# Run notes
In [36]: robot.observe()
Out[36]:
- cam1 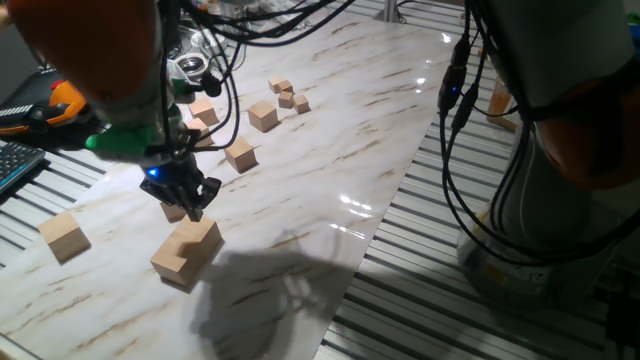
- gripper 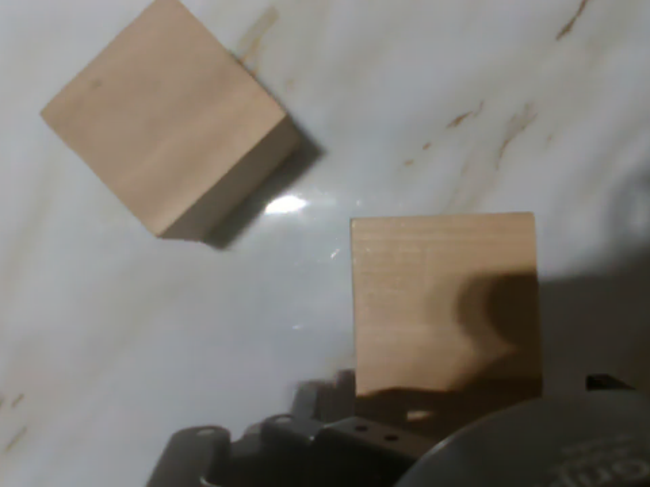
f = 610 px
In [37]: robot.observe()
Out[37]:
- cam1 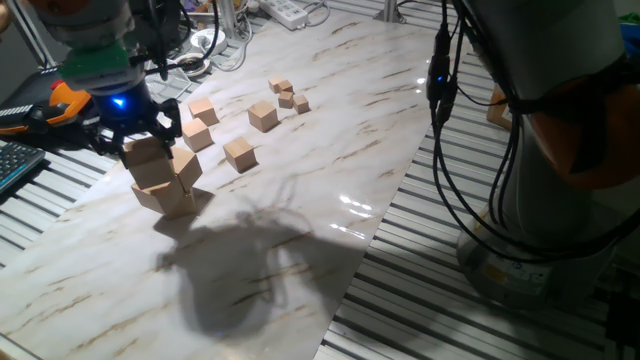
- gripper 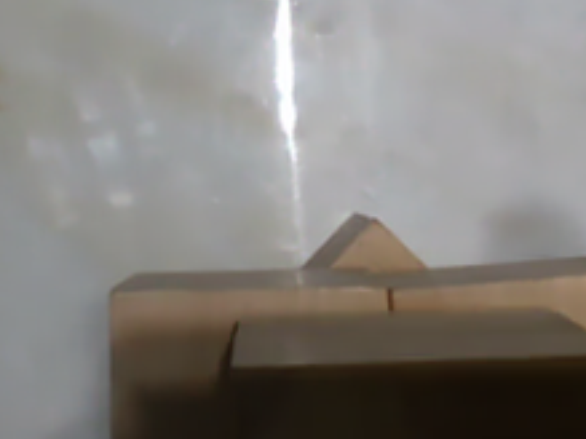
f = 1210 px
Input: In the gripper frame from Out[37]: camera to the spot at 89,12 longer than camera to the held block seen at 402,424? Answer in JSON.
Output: {"value": true}
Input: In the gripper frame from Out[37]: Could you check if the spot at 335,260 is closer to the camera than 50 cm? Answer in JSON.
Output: {"value": true}
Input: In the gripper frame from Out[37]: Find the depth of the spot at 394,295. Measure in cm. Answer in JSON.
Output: {"value_cm": 25.2}
